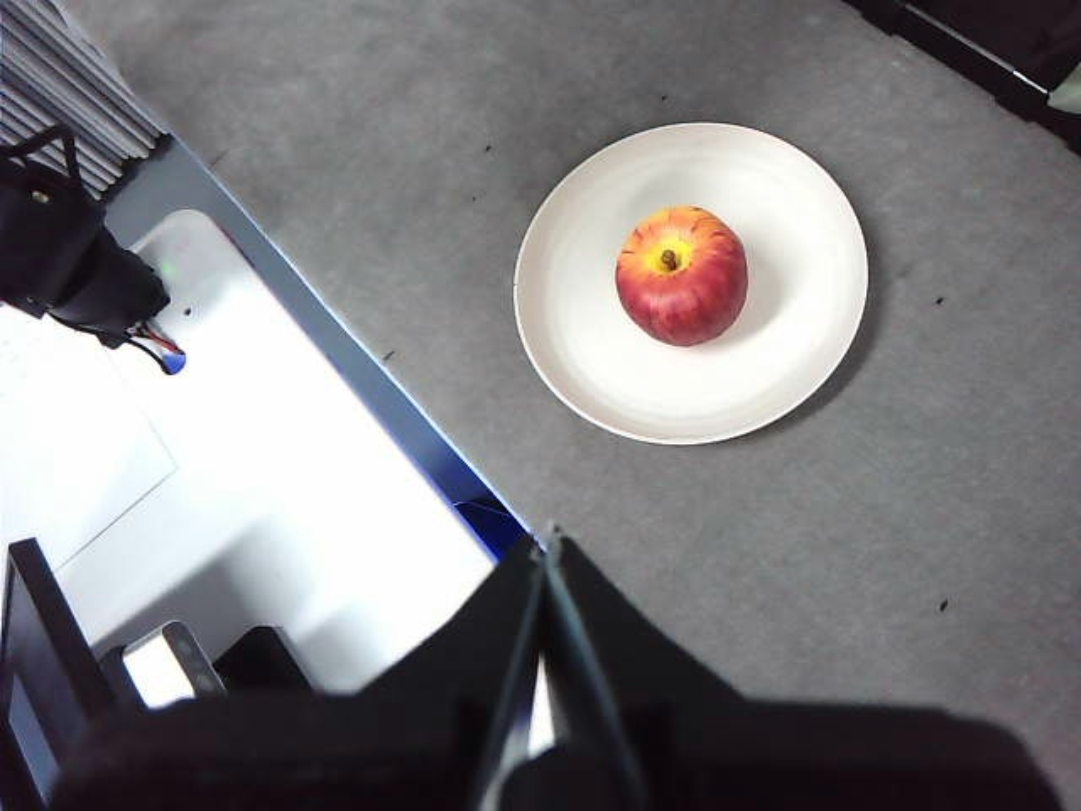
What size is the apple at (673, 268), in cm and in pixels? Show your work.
Physical size ≈ 7.2 cm
Endpoints: (632, 234), (735, 319)
Size in the image = sqrt((735 - 632)^2 + (319 - 234)^2) = 134 px
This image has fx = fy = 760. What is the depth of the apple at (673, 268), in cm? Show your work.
Distance from the camera = focal length * physical size / size in the image = 760 * 7.2 / 134 = 40.8 cm
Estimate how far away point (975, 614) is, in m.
0.380
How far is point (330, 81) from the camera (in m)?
0.570
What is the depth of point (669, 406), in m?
0.437
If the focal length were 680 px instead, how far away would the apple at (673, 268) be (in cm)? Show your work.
Distance from the camera = focal length * physical size / size in the image = 680 * 7.2 / 134 = 36.5 cm
